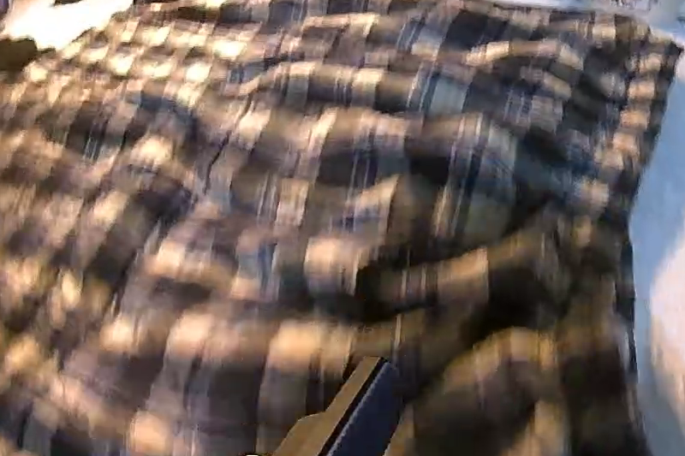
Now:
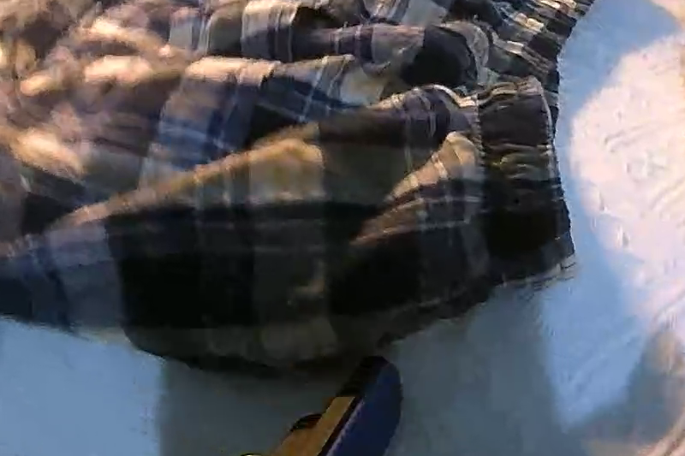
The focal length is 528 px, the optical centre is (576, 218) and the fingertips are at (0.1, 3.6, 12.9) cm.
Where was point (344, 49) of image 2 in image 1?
[413, 299]
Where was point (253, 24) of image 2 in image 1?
[318, 278]
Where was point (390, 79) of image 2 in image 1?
[465, 335]
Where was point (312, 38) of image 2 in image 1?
[379, 289]
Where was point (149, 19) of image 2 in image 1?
[213, 242]
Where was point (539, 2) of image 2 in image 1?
[601, 163]
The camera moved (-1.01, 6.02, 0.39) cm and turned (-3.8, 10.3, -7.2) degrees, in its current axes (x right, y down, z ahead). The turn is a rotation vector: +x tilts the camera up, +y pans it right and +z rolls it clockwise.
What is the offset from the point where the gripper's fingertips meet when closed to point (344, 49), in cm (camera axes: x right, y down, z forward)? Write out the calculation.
Match in image 1: (413, 299)
Lens distortion: too large to triangulate
Depth by eye ~ 14.4 cm
Right of the camera ~ -7.0 cm
Down from the camera ~ -5.1 cm
From the fingertips = (right, down, depth) - fingertips = (-7.0, -5.1, 14.4) - (0.1, 3.6, 12.9) = (-7.1, -8.7, 1.5) cm
If I closed now, would that point be between the fingertips? no
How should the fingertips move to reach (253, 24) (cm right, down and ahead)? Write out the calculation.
Match in image 1: (318, 278)
Lens distortion: too large to triangulate
Depth by eye ~ 14.4 cm
Right of the camera ~ -10.8 cm
Down from the camera ~ -6.5 cm
From the fingertips = (right, down, depth) - fingertips = (-10.8, -6.5, 14.4) - (0.1, 3.6, 12.9) = (-10.9, -10.1, 1.5) cm
If I closed now, would that point be between the fingertips? no
